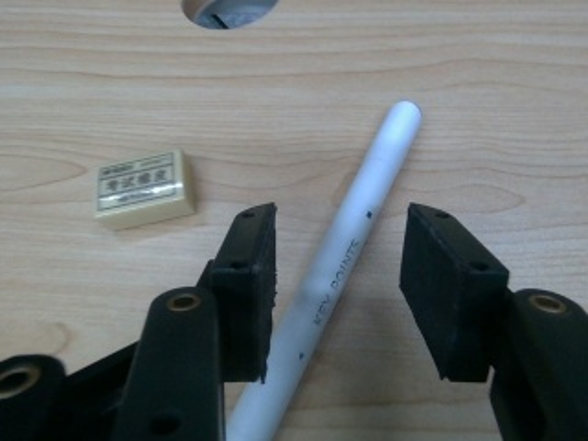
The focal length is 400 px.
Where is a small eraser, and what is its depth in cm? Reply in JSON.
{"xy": [146, 195], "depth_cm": 13.6}
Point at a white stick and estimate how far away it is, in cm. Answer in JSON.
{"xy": [256, 416], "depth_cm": 10.5}
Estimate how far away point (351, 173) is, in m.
0.15
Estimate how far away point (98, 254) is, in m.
0.14
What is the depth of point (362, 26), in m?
0.18
